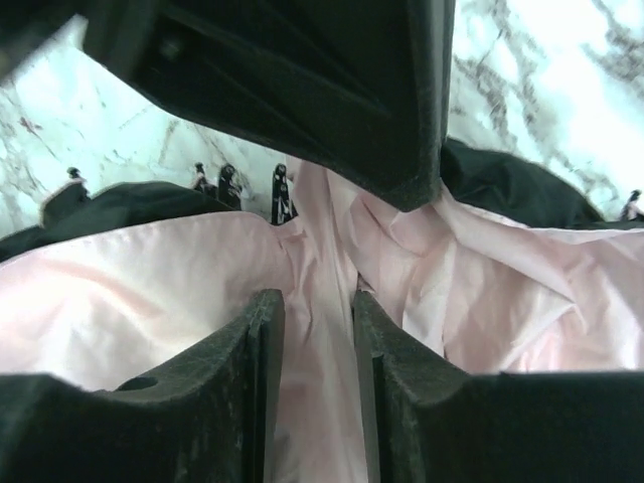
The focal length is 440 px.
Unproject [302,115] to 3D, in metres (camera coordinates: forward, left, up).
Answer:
(0.100, 0.004, 0.029)

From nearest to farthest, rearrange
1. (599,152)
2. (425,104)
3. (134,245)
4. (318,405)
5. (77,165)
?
1. (425,104)
2. (134,245)
3. (318,405)
4. (599,152)
5. (77,165)

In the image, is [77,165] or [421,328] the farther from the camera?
[77,165]

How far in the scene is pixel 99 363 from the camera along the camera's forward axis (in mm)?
149

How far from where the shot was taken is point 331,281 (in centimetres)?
17.6

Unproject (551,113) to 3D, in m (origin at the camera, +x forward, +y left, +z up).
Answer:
(0.215, -0.115, 0.064)

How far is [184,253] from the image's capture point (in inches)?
5.79

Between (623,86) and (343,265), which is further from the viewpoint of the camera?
(623,86)

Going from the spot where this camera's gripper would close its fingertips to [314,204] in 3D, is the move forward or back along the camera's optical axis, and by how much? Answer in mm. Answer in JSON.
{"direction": "forward", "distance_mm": 30}

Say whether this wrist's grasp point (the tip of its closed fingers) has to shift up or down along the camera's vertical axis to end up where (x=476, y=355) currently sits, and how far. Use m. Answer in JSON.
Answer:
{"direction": "down", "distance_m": 0.022}

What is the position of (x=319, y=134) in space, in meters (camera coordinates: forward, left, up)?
(0.104, 0.001, 0.025)

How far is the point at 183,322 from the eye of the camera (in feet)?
0.476

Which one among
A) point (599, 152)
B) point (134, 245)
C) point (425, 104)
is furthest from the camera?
point (599, 152)

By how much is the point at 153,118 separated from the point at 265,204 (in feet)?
0.264

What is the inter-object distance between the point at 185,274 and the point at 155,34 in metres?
0.085

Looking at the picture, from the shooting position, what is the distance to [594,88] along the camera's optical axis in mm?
213

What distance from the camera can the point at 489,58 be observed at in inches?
8.70

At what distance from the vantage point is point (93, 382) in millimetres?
149

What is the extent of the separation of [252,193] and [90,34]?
0.506 feet

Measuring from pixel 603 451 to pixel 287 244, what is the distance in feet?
0.508

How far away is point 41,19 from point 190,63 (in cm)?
2.8

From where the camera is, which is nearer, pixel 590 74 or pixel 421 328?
pixel 421 328

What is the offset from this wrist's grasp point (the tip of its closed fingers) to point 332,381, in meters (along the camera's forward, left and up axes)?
(0.023, -0.006, -0.036)

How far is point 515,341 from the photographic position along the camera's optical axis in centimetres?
15.0

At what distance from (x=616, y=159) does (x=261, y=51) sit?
202 millimetres

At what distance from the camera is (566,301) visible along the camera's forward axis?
142 millimetres

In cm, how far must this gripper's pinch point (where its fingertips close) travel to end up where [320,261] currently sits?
3.1
